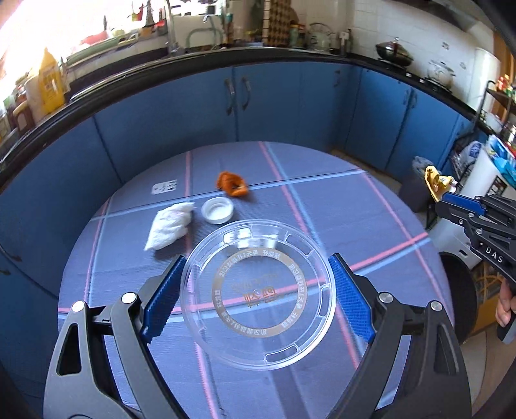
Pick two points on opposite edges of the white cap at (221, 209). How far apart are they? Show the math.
Actual span ≈ 4.4 cm
Edges: (202, 215), (234, 206)
Span in the image = √((234 - 202)² + (215 - 206)²) = 33 px
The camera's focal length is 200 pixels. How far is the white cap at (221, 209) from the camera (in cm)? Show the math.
Distance = focal length × actual span / span in the image = 200 × 4.4 / 33 = 26.7 cm
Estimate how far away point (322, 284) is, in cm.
11.2
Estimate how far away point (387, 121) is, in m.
1.05
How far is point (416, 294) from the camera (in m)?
0.18
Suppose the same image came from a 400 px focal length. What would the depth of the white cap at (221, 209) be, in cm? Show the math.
Distance = focal length × actual span / span in the image = 400 × 4.4 / 33 = 53.3 cm
